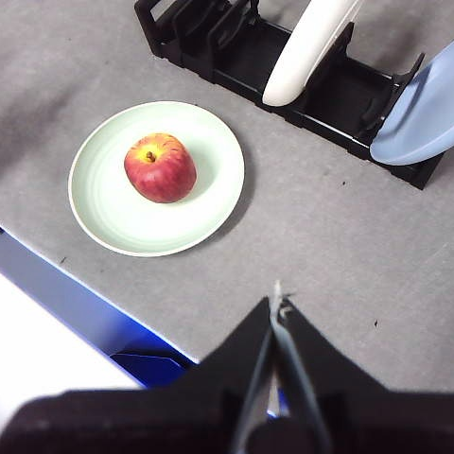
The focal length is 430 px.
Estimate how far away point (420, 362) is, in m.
0.428
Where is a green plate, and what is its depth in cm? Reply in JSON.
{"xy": [118, 214], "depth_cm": 48.8}
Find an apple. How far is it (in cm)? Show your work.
Location: (160, 167)
Edge pixels: (140, 139), (180, 198)
Span in the image = sqrt((180 - 140)^2 + (198 - 139)^2) = 71 px
Real span ≈ 7.6 cm
Depth = focal length * real span / span in the image = 430 * 7.6 / 71 = 46.0 cm
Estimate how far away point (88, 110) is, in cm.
55.1
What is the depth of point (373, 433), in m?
0.053
